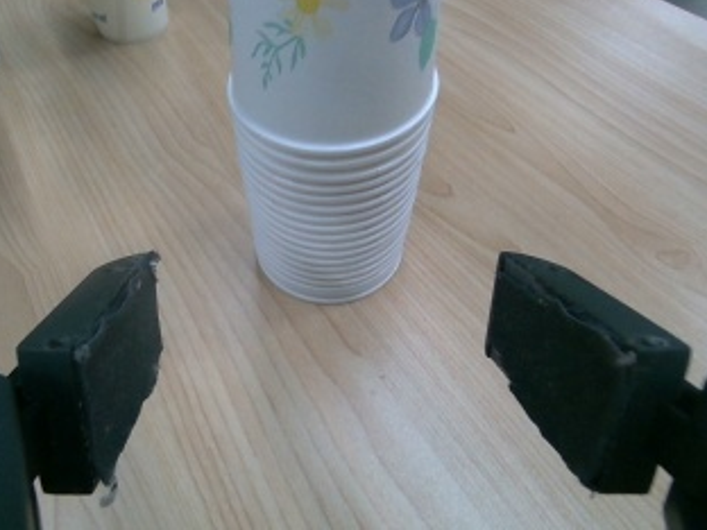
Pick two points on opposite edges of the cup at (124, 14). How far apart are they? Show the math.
Actual size ≈ 5.2 cm
Opposite edges: (91, 14), (166, 14)
Apparent size = 166 − 91 = 75 px
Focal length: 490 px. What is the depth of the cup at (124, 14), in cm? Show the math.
Distance = focal length × actual size / apparent size = 490 × 5.2 / 75 = 34.0 cm
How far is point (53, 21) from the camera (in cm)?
38.7
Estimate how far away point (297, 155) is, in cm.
15.3
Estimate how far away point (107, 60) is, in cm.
35.2
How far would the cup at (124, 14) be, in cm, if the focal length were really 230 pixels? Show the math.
Distance = focal length × actual size / apparent size = 230 × 5.2 / 75 = 15.9 cm
